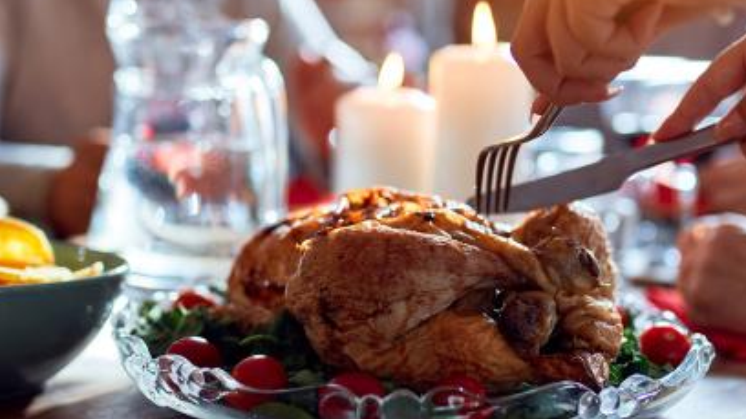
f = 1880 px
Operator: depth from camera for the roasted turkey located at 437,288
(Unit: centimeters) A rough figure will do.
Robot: Approx. 104 cm.
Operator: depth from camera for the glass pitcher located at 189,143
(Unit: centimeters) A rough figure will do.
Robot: Approx. 157 cm.
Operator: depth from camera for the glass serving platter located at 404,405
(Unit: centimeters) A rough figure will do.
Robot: Approx. 99 cm.
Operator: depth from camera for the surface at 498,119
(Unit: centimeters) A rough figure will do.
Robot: Approx. 161 cm.
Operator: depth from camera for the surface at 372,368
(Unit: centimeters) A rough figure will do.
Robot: Approx. 105 cm.
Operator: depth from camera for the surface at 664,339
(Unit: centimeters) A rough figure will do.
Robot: Approx. 118 cm.
